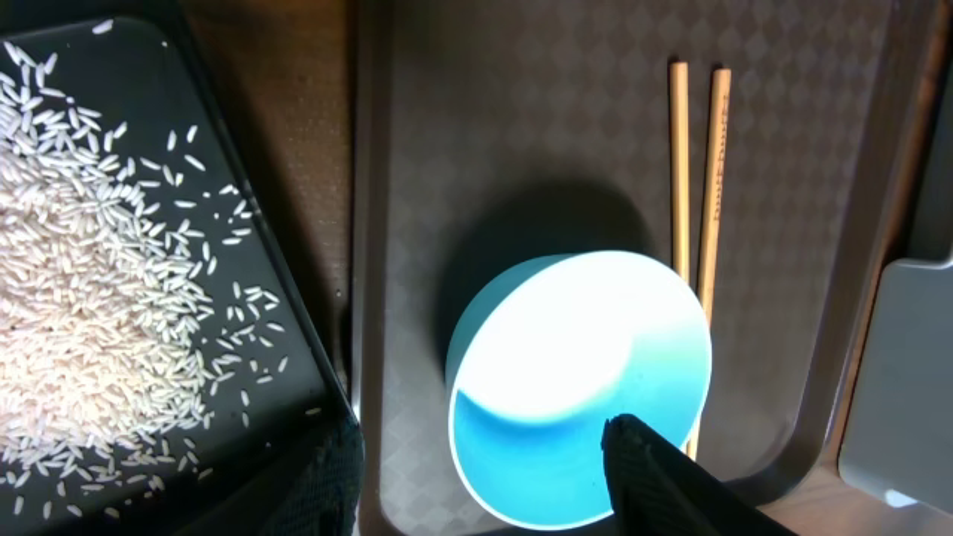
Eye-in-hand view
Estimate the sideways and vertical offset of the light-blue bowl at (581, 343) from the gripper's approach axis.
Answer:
Right by 5.0 cm and down by 6.6 cm
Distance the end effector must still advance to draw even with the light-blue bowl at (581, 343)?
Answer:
12.8 cm
